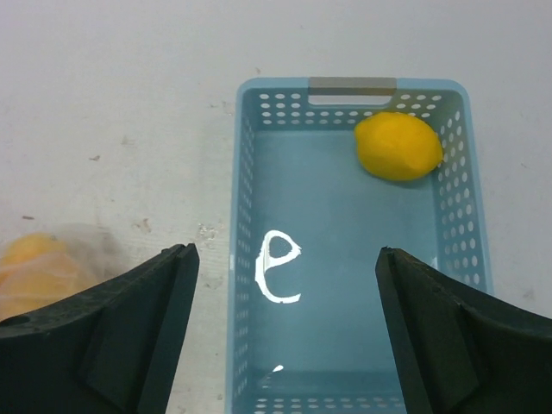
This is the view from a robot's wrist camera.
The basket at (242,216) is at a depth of 34.0 cm.
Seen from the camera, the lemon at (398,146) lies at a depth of 33.9 cm.
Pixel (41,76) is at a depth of 44.5 cm.
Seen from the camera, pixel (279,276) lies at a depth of 37.9 cm.
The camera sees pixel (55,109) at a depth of 43.4 cm.
